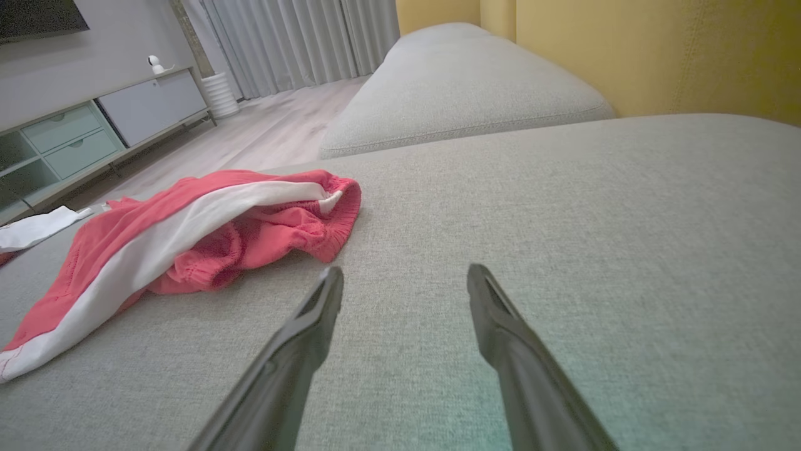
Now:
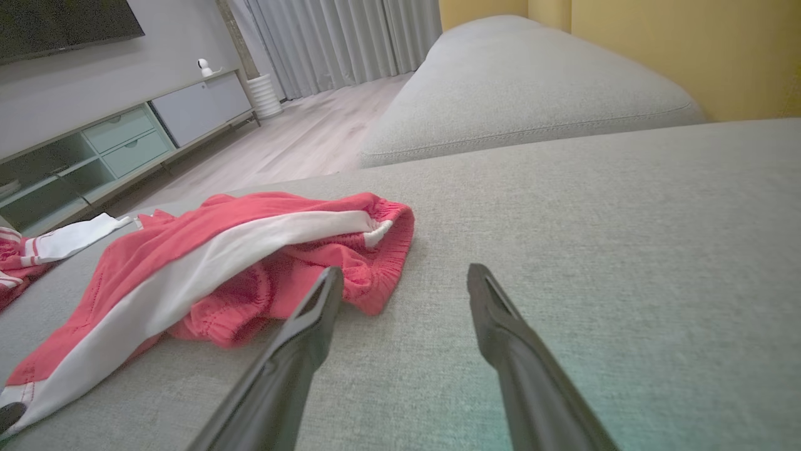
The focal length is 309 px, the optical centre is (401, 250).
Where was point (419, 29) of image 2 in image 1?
[378, 33]
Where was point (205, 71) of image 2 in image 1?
[156, 68]
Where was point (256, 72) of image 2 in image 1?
[211, 71]
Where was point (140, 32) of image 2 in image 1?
[84, 26]
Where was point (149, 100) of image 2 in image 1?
[95, 98]
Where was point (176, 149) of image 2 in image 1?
[126, 149]
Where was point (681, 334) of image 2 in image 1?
[543, 256]
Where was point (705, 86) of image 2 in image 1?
[615, 90]
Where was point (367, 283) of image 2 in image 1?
[320, 234]
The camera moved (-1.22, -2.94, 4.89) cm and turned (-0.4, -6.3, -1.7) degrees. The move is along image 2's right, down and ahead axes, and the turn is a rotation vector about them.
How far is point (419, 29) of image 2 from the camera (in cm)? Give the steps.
In image 1: (378, 33)
Lens distortion: small
With the camera's turn undone = (378, 33) rotated by (0.4, 6.3, 1.7) degrees = (418, 30)
Parallax in x = 418 - 419 = -1 px, too small to triangulate
Depth ≈ 301.0 cm
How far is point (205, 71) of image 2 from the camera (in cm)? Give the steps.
In image 1: (156, 68)
Lens distortion: too large to triangulate
Depth ≈ 242.5 cm
